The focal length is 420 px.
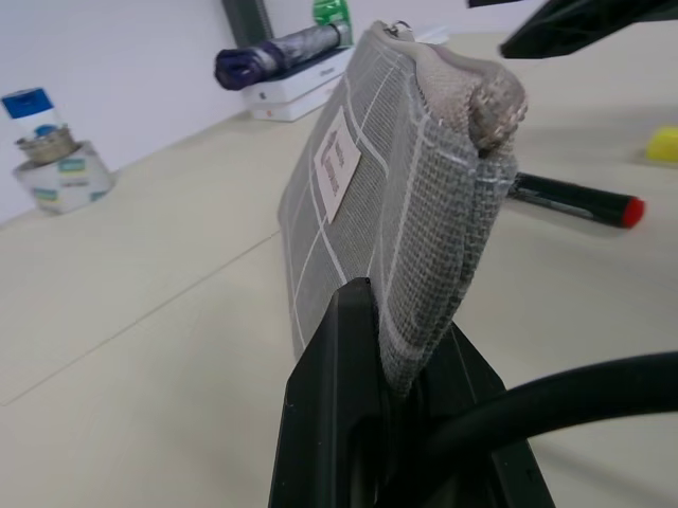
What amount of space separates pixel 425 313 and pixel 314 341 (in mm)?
20

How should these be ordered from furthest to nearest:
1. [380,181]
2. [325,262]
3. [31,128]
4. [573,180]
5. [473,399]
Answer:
[31,128], [573,180], [325,262], [380,181], [473,399]

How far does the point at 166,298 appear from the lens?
0.986 feet

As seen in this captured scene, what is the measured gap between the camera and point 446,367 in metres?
0.062

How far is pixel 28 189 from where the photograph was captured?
49.3 centimetres

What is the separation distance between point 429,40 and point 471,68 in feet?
2.336

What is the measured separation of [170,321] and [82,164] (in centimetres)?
33.0

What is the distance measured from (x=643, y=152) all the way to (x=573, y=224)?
0.344 ft

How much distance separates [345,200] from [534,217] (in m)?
0.180

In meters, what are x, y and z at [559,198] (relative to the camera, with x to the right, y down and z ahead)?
(0.141, -0.037, 0.265)

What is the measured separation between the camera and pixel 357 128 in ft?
0.472

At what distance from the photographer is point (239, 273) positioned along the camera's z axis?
30.4 centimetres

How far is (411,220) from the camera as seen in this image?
60 mm

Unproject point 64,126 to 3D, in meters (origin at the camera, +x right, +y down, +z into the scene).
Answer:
(-0.321, -0.153, 0.488)

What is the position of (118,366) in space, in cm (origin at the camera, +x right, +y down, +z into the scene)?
(-13.3, 6.7, 25.2)

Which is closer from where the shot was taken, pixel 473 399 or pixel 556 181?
pixel 473 399

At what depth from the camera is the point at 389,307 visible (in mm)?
62

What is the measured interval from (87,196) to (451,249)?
55.6 cm

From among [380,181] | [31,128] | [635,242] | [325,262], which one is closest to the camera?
[380,181]

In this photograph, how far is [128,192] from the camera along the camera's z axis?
0.512m

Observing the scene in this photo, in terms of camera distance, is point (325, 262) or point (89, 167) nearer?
point (325, 262)

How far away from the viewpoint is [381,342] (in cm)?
6.4

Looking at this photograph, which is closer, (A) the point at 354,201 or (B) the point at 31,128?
(A) the point at 354,201
